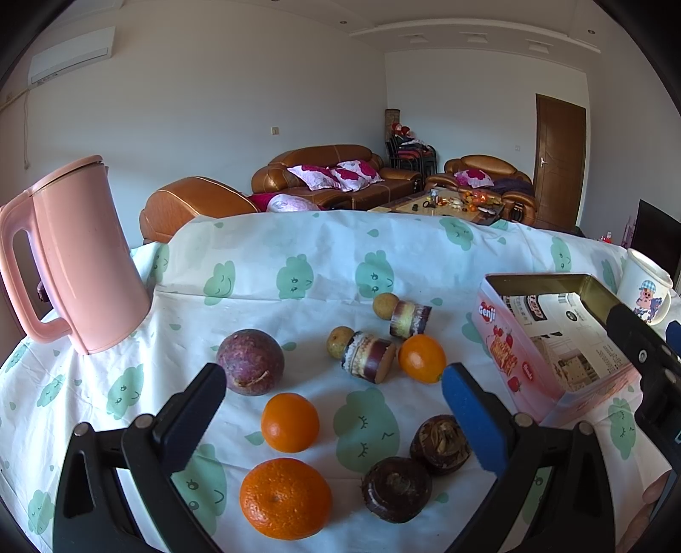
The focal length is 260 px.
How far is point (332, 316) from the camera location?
254 millimetres

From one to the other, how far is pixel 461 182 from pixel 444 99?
1693mm

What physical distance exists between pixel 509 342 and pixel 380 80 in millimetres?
4866

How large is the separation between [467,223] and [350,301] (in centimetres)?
19.7

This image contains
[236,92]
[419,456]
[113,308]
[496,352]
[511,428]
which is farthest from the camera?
[236,92]

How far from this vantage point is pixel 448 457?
0.11 meters

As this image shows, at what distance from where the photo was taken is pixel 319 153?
8.807 ft

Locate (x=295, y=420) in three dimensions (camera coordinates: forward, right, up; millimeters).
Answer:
(135, -21, -74)

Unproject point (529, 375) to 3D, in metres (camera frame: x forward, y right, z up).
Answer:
(0.138, 0.138, -0.059)

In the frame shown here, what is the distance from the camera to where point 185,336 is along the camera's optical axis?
0.759ft

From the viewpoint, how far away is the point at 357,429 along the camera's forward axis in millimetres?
154

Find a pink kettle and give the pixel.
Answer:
[72, 255]

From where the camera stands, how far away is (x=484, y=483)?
0.348ft

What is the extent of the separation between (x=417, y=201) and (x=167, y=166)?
2.10 metres

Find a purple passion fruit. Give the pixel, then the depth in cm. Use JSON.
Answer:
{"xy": [249, 362], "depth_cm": 15.9}

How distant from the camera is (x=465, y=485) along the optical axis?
109mm

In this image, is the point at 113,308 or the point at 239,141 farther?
the point at 239,141

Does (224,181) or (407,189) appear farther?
(407,189)

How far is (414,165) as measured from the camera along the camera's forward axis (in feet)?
11.51
